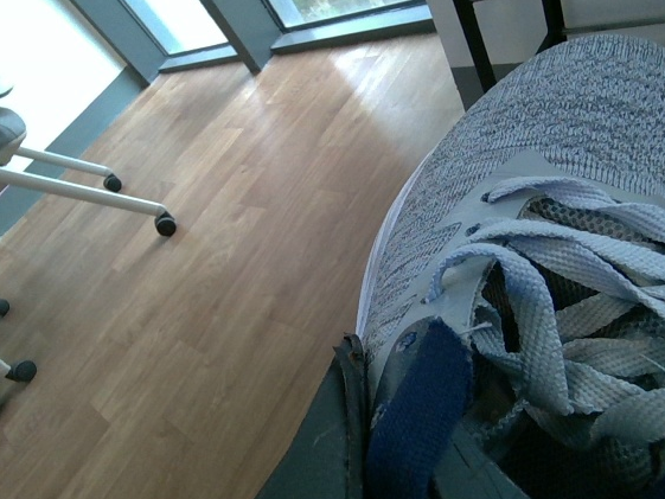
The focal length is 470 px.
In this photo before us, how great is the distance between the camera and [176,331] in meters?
1.00

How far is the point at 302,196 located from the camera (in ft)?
3.58

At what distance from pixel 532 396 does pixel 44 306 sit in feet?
4.94

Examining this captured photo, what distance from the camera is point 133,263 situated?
4.080 ft

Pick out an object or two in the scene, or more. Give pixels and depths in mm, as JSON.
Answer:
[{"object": "grey sneaker", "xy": [558, 135], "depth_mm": 134}]

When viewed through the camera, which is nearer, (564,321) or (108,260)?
(564,321)

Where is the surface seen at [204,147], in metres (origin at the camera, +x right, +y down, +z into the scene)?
(-0.406, -0.323, 1.486)

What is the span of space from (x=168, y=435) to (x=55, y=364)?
1.580ft

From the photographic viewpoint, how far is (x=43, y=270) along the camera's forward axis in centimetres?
146.3

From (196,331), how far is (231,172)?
0.51 m

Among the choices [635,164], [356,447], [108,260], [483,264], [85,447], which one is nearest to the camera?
[356,447]

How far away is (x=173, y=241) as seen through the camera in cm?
122.4

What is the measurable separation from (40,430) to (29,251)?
32.72 inches

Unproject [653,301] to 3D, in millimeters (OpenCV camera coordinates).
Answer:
(60, 10, 89)

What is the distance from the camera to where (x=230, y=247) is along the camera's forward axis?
1096mm

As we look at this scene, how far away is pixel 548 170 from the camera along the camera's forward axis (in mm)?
122

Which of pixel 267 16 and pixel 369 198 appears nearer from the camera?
pixel 369 198

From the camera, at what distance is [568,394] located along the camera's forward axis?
88 mm
